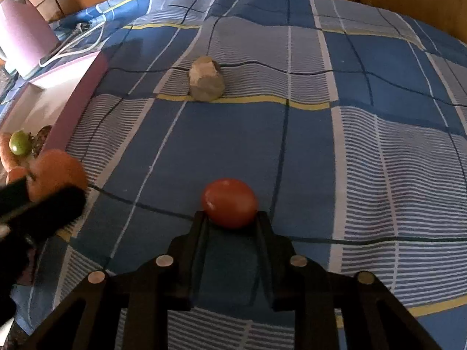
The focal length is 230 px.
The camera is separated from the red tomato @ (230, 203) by 0.114 m.
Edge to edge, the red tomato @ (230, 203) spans 0.027 m.
